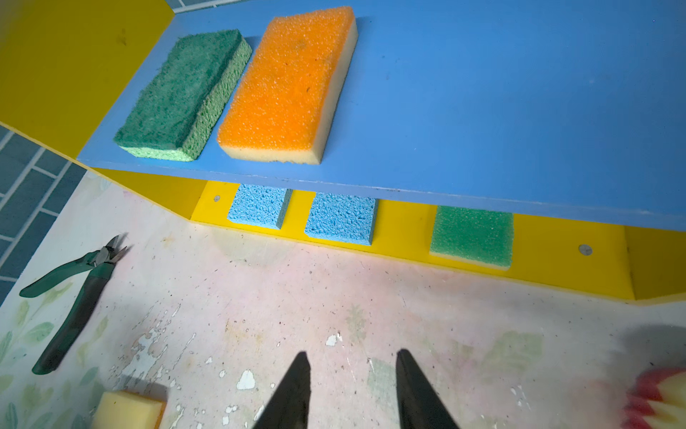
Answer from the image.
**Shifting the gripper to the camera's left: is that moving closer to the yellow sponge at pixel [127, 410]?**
yes

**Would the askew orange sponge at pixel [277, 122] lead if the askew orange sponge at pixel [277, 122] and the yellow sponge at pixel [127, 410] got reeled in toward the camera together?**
yes

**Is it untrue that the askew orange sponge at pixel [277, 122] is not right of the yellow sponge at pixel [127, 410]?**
yes

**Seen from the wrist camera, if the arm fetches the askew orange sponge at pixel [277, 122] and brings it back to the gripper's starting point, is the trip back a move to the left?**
no

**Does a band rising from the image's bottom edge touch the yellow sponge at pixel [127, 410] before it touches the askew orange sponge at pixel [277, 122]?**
yes

